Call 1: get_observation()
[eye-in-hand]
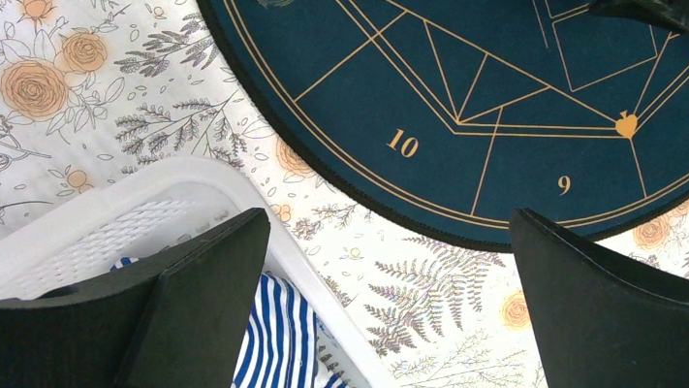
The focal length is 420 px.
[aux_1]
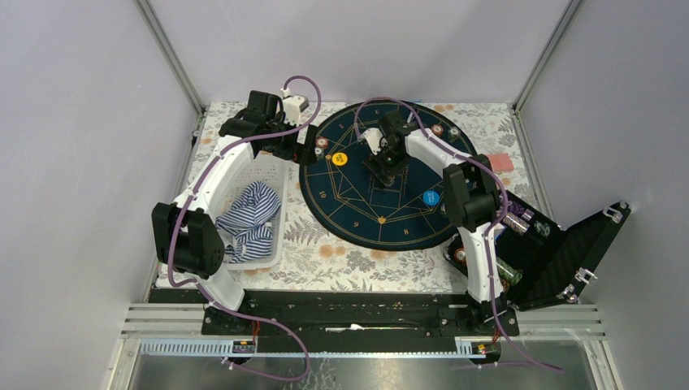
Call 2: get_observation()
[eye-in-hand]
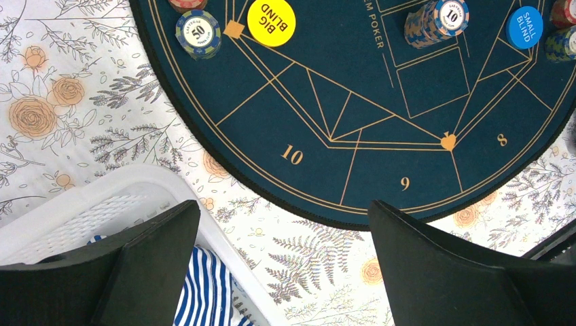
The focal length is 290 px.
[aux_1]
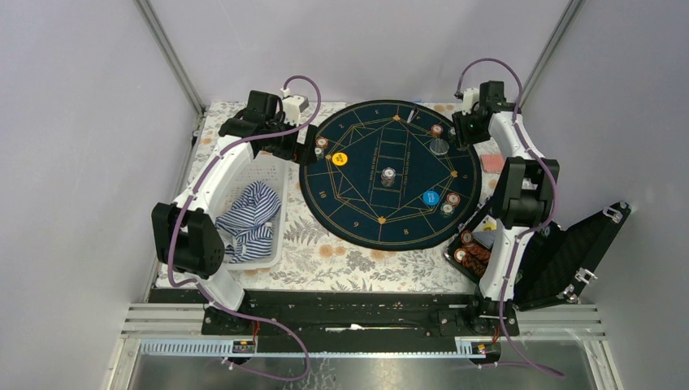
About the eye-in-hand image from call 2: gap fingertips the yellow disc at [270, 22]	22.8 centimeters
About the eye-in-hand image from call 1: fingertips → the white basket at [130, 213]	16.3 centimeters
